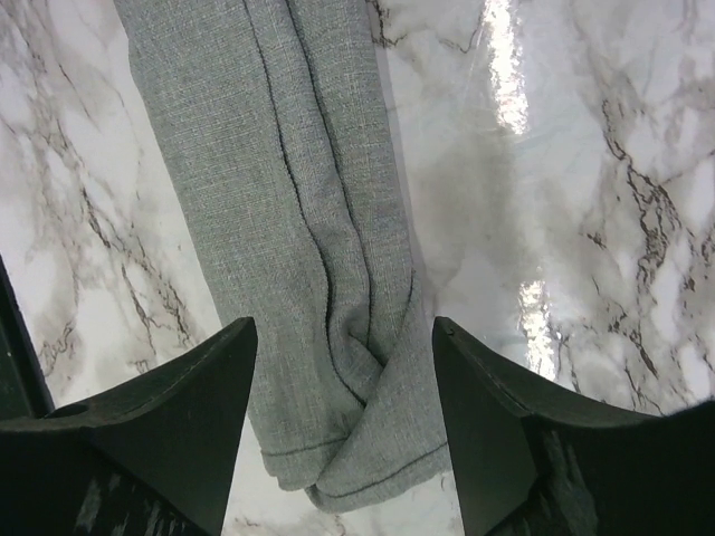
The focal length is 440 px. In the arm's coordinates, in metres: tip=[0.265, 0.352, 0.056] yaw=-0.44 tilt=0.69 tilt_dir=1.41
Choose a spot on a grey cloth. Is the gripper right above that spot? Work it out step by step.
Grey cloth: at (261, 94)
Spot straight below the gripper: (354, 312)
Error right in the picture ≈ -0.034 m
Error up in the picture ≈ 0.080 m
Picture right, in the arm's axes = (cos(yaw), sin(yaw)) = (cos(-0.44), sin(-0.44)) = (0.905, -0.426)
Picture up, in the arm's axes = (-sin(yaw), cos(yaw)) = (0.426, 0.905)
Move = error right × picture right + error up × picture up = -0.034 × (0.905, -0.426) + 0.080 × (0.426, 0.905) = (0.003, 0.087) m
Target = tip + move = (0.265, 0.352) + (0.003, 0.087) = (0.268, 0.439) m
Distance to move = √(0.003² + 0.087²) = 0.087 m
Lined up (within 0.02 m)? 0.087 ≥ 0.02, so no
